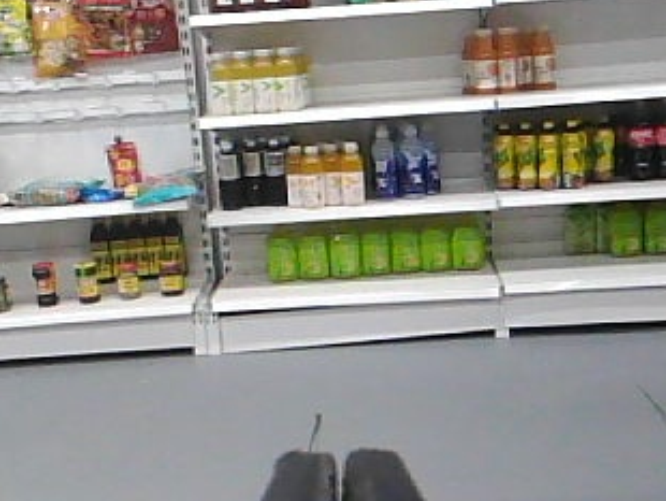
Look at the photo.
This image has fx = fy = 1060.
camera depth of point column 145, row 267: 349 cm
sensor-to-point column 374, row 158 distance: 331 cm
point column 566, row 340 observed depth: 317 cm
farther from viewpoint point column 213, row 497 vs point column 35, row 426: point column 35, row 426
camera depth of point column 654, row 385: 275 cm
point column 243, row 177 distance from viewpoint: 336 cm
